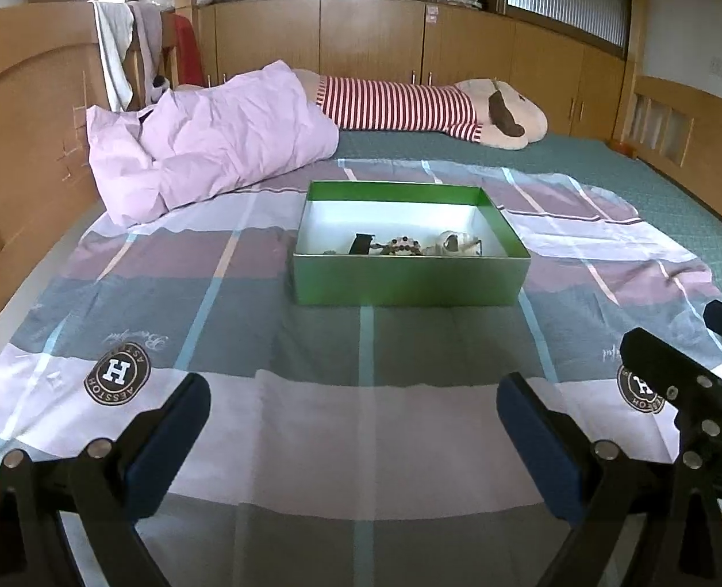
**Please report the distance between the lens and the jewelry near (411, 244).**
~51.6 centimetres.

**Please report the distance between the lens and the green box near (409, 287).**
~39.5 centimetres.

**Please report the distance between the lens and the striped bedsheet near (352, 462).**
~26.8 centimetres.

**Please report the distance between the lens and the surface at (649, 202).**
~76.8 centimetres.

